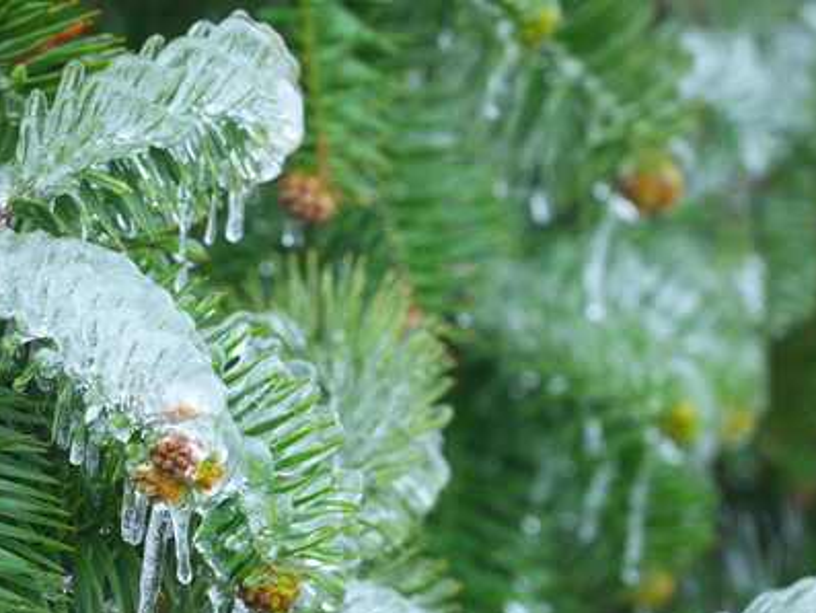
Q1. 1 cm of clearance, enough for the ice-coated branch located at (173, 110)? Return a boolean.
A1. False

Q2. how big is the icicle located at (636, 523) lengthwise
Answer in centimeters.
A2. The physical length of the icicle located at (636, 523) comes to roughly 4 cm.

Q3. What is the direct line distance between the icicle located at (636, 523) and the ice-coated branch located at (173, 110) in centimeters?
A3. As the crow flies, the icicle located at (636, 523) to the ice-coated branch located at (173, 110) is 30 cm.

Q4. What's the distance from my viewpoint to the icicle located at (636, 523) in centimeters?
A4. The estimated depth of the icicle located at (636, 523) from the camera is 67 cm.

